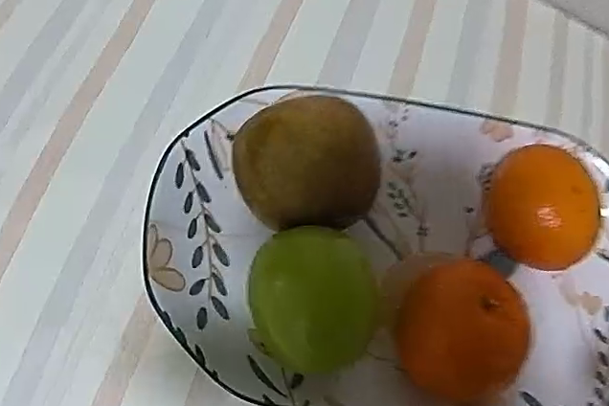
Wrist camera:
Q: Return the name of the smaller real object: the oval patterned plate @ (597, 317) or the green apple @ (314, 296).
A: The green apple.
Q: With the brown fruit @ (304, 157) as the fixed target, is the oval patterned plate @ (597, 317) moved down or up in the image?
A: Up.
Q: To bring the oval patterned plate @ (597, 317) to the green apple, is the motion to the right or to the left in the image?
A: Left.
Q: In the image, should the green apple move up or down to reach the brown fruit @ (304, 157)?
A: Up.
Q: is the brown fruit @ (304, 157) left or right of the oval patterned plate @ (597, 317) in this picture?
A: Left.
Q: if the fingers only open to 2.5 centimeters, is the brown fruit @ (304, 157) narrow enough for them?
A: No.
